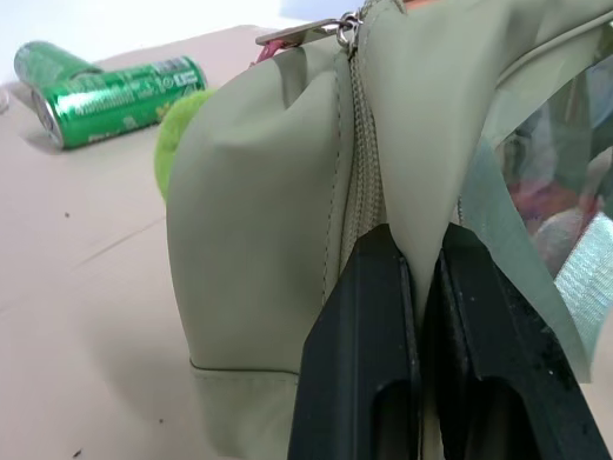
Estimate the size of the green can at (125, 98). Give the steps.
True size ≈ 14.4 cm
Edge pixels: (42, 122), (203, 76)
Size in the image = √((203 − 42)² + (122 − 76)²) = 167 px
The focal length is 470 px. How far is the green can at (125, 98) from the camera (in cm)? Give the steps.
Distance from the camera = focal length × true size ÷ size in the image = 470 × 14.4 ÷ 167 = 40.5 cm
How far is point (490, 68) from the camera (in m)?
0.09
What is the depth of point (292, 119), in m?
0.10
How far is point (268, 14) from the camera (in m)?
0.88
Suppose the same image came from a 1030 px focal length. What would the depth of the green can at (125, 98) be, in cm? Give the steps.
Distance from the camera = focal length × true size ÷ size in the image = 1030 × 14.4 ÷ 167 = 88.8 cm
